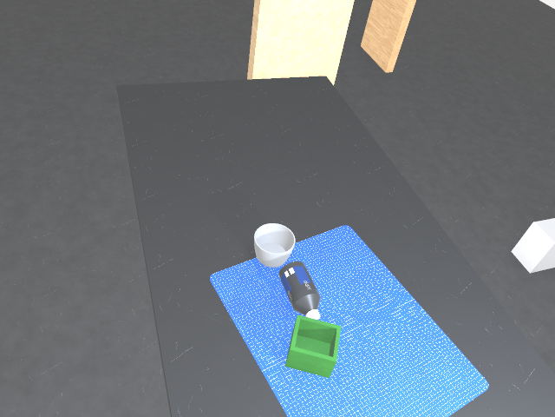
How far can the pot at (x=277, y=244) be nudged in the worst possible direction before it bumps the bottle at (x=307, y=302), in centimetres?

3.2

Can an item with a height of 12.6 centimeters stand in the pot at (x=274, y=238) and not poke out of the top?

no

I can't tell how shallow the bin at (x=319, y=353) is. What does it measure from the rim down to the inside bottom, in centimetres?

6.3

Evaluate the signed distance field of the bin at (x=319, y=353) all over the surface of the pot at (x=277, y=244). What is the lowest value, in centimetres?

17.2

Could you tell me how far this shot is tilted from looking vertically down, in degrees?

46

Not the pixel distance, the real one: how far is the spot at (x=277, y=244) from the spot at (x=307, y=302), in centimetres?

22.5

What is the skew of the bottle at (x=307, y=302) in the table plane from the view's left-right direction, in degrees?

70

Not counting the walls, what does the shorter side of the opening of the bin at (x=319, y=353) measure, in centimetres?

6.7

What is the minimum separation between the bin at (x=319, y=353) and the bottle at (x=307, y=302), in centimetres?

1.9

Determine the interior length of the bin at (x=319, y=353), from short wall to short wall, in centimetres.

7.9

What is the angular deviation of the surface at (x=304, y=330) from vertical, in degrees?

0

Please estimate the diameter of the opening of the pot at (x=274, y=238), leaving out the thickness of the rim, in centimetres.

9.6

